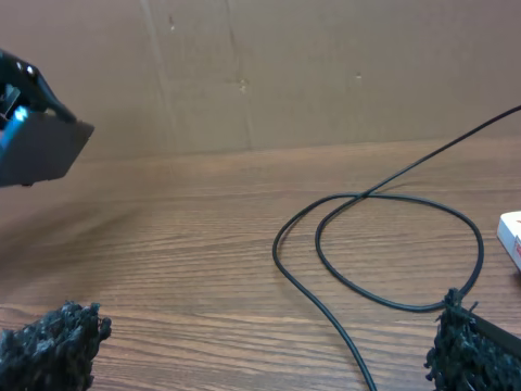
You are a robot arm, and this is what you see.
Q: Which side of the fingers is the phone at column 29, row 149 on, and how far over? Answer in cm.
A: 21.7 cm left.
Q: How far does the TCP still need to travel forward to reach the level of the phone at column 29, row 149? Answer in cm.
A: About 22.8 cm.
